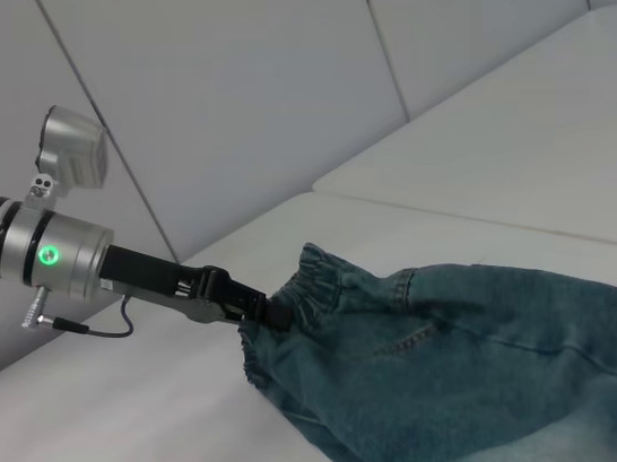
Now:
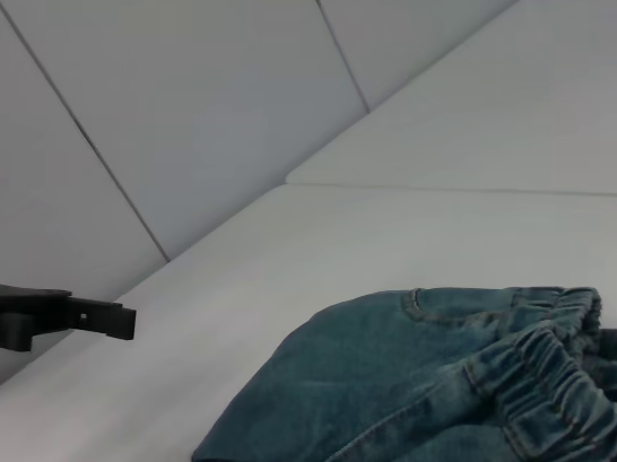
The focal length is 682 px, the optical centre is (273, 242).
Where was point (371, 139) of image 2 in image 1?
[409, 153]
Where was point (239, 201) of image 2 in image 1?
[259, 206]
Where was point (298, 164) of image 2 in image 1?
[328, 171]
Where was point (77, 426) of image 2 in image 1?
[58, 446]
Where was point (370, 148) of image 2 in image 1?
[407, 163]
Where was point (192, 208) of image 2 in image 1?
[209, 209]
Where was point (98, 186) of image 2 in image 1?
[111, 177]
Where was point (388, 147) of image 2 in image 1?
[428, 164]
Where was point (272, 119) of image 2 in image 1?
[305, 120]
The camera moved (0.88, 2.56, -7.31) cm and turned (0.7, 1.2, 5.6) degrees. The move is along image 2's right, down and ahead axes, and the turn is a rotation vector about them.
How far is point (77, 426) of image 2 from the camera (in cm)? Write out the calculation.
Same point in image 1: (58, 446)
Lens distortion: small
Without the rotation = (58, 446) rotated by (-0.7, -1.2, -5.6) degrees = (63, 477)
Disparity in y = 477 − 426 = 51 px
Pixels from centre = 477 − 242 = 235 px
Depth = (focal length × move down − pixels from centre × move ahead) ÷ disparity = (682 × 2.56 − 235 × (-7.31)) ÷ 51 = (1745.92 − (-1717.85)) ÷ 51 = 3463.77 ÷ 51 = 67.9 cm
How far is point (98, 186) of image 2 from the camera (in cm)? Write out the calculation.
Same point in image 1: (111, 177)
Lens distortion: small
Without the rotation = (111, 177) rotated by (-0.7, -1.2, -5.6) degrees = (91, 202)
Disparity in y = 202 − 186 = 16 px
Pixels from centre = 202 − 242 = -40 px
Depth = (focal length × move down − pixels from centre × move ahead) ÷ disparity = (682 × 2.56 − (-40) × (-7.31)) ÷ 16 = (1745.92 − 292.4) ÷ 16 = 1453.52 ÷ 16 = 90.8 cm
